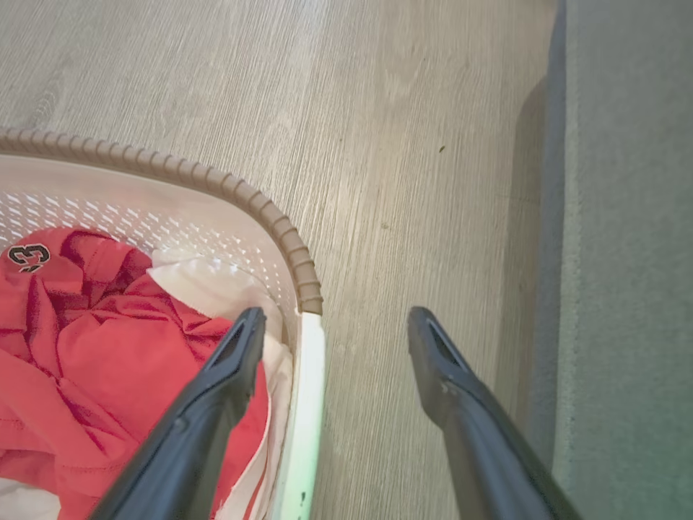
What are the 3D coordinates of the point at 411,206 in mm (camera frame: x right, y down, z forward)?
(62, -52, 344)

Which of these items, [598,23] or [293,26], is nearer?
[598,23]

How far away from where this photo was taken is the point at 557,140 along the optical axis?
0.216 meters

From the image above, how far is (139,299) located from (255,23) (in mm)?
356

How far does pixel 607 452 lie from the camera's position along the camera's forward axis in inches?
5.59

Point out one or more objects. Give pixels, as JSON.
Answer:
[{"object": "handle bar", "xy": [307, 391]}]

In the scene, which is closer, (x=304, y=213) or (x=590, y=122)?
(x=590, y=122)

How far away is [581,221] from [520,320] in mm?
154

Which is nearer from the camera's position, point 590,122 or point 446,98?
point 590,122

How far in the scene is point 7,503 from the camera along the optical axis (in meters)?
0.195

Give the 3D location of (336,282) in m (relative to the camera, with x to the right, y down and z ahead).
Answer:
(-0.009, 0.020, 0.320)

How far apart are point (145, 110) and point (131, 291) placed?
23.8 cm

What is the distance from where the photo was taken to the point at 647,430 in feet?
0.425

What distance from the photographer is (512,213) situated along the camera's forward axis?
34.2cm

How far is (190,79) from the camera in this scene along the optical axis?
385mm

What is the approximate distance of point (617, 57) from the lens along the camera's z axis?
6.82 inches

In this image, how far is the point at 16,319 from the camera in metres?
0.204

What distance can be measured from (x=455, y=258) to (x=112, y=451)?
0.948 ft
